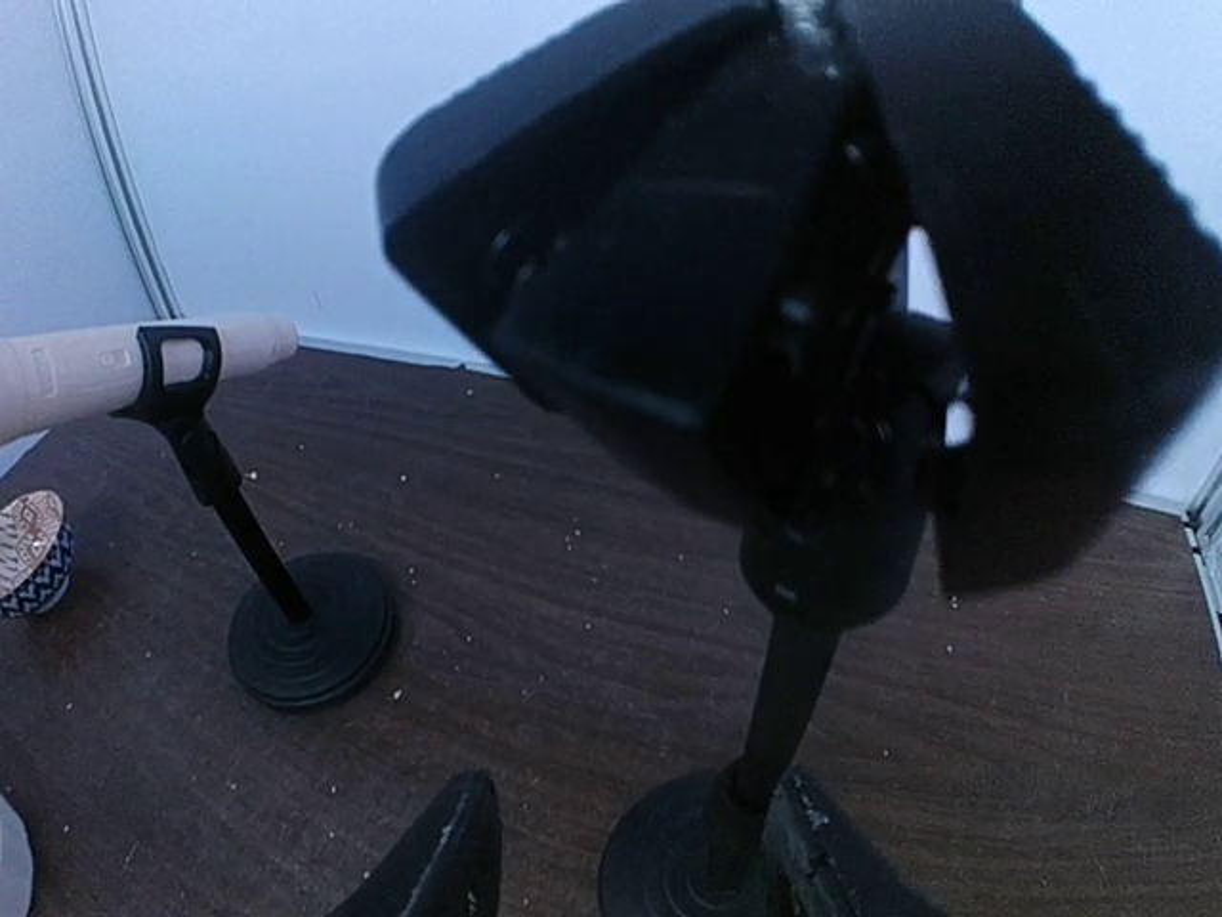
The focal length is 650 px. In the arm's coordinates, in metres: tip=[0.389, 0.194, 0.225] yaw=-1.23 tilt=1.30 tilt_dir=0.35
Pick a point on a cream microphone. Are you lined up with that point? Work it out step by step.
Cream microphone: pixel (62, 377)
Going straight down, the gripper lands: below the picture
Error right in the picture ≈ -0.192 m
Error up in the picture ≈ 0.106 m
Picture right, in the arm's axes = (cos(yaw), sin(yaw)) = (cos(-1.23), sin(-1.23)) = (0.334, -0.942)
Picture up, in the arm's axes = (-sin(yaw), cos(yaw)) = (0.942, 0.334)
Move = error right × picture right + error up × picture up = -0.192 × (0.334, -0.942) + 0.106 × (0.942, 0.334) = (0.036, 0.216) m
Goal = tip + move = (0.389, 0.194) + (0.036, 0.216) = (0.425, 0.410) m
Distance to move = √(0.036² + 0.216²) = 0.219 m
Lined up (within 0.02 m)? 0.219 ≥ 0.02, so no
